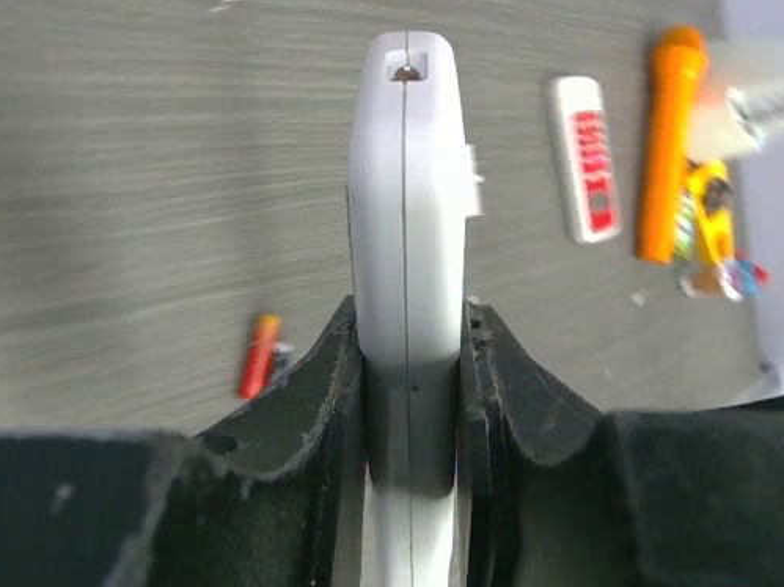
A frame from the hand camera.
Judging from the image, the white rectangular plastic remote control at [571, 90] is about 13.5 centimeters long.
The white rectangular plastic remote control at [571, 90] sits 54.5 centimeters from the camera.
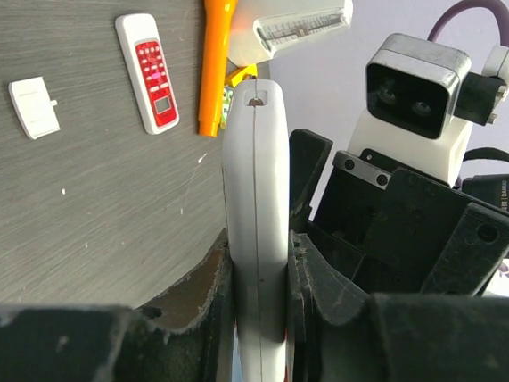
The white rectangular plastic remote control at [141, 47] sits 43.3 centimeters from the camera.
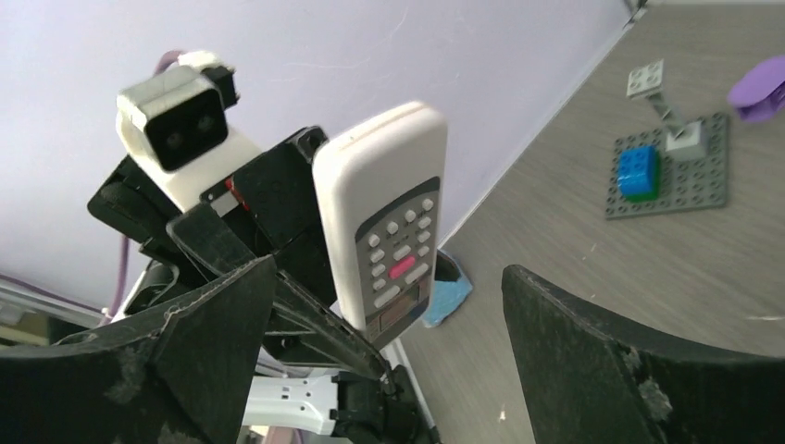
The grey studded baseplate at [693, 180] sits 45.4 centimeters from the camera.
